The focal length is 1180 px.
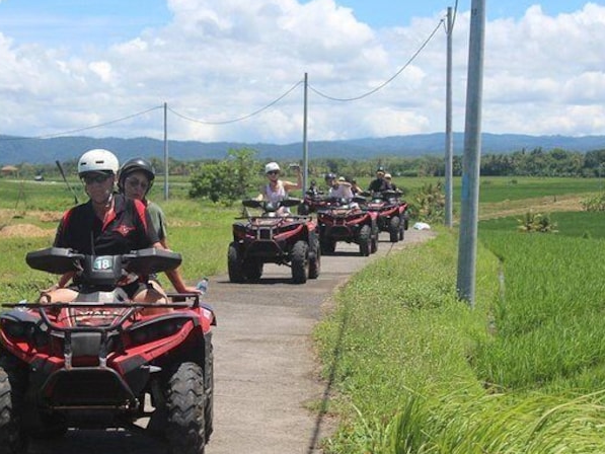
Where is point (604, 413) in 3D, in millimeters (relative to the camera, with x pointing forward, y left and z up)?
(7415, -1899, -1176)

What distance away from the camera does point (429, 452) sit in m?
6.59

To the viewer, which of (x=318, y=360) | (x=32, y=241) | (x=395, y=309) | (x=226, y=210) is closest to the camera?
(x=318, y=360)

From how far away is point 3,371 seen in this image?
708 cm

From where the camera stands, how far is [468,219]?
15234 millimetres

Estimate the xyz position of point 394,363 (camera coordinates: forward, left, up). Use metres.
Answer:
(9.83, -0.77, -1.14)

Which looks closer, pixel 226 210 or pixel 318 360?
pixel 318 360

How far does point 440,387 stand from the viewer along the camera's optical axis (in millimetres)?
7848

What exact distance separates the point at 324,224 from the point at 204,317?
1862 cm

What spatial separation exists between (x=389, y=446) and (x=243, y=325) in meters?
6.94

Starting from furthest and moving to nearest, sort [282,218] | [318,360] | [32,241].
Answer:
[32,241] → [282,218] → [318,360]

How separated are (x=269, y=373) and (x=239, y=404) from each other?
4.52 ft

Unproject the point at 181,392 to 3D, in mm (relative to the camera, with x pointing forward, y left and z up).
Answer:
(6930, 711, -977)

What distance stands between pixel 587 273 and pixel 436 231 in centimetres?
1648

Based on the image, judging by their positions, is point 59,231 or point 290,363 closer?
point 59,231

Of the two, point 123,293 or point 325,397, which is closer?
point 123,293

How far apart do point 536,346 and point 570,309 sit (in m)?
4.86

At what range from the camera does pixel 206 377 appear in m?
7.67

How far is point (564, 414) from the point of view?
21.3 ft

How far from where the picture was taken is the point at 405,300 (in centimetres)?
1505

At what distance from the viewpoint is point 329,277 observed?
824 inches

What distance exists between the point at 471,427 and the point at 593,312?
35.7ft

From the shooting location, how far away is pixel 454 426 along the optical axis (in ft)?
21.8
